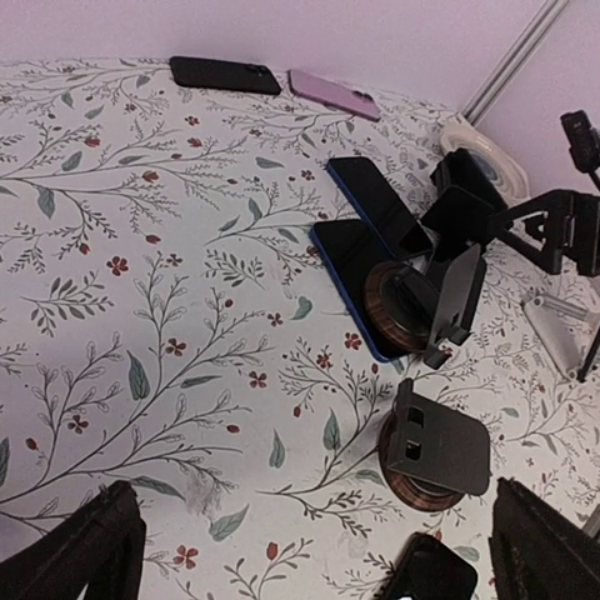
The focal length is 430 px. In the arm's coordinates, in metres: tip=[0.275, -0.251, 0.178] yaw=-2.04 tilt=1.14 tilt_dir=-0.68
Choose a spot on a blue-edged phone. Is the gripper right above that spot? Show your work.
Blue-edged phone: at (350, 250)
Spot straight below the gripper: (194, 539)
Error right in the image ≈ 0.108 m
Error up in the image ≈ 0.259 m
Image right, in the arm's axes = (cos(yaw), sin(yaw)) = (cos(-2.04), sin(-2.04)) = (-0.452, -0.892)
Image up, in the arm's axes = (-sin(yaw), cos(yaw)) = (0.892, -0.452)
Move = error right · image right + error up · image up = 0.108 · (-0.452, -0.892) + 0.259 · (0.892, -0.452) = (0.182, -0.213) m
Goal = tip + move = (0.275, -0.251) + (0.182, -0.213) = (0.457, -0.464) m
Distance to move = √(0.182² + (-0.213)²) = 0.280 m
Lined up (within 0.02 m)? 0.280 ≥ 0.02, so no
